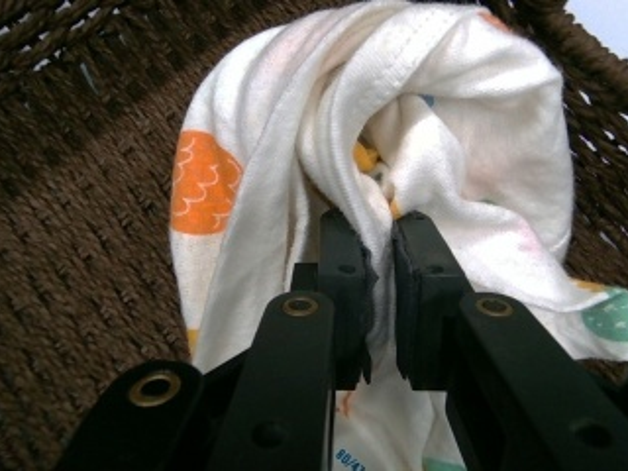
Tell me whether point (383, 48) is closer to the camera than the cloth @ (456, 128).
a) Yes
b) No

a)

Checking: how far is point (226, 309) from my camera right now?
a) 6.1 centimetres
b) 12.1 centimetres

b)

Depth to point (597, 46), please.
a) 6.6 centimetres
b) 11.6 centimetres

b)

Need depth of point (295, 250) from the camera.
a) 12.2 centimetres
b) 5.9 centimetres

a)

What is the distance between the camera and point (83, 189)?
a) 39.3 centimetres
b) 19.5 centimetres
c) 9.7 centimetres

b)

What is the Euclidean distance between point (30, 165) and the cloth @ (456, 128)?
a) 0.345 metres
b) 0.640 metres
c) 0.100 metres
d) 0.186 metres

d)

